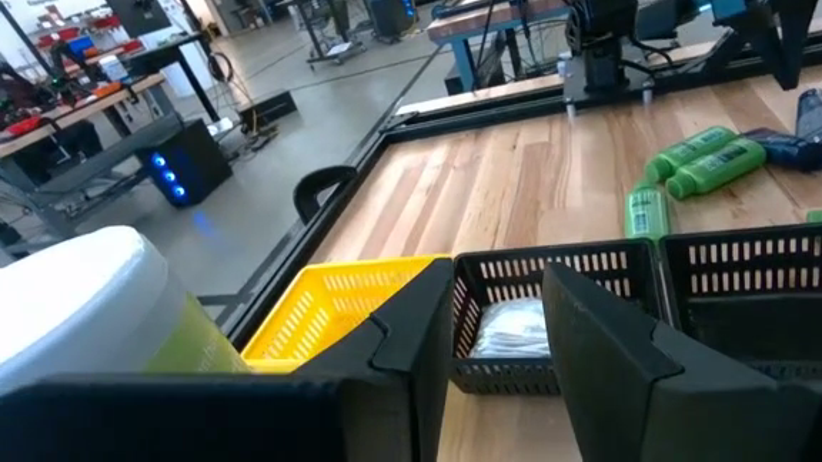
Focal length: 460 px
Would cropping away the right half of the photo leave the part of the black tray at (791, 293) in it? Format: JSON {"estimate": "no"}
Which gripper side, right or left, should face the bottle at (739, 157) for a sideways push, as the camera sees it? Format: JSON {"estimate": "right"}
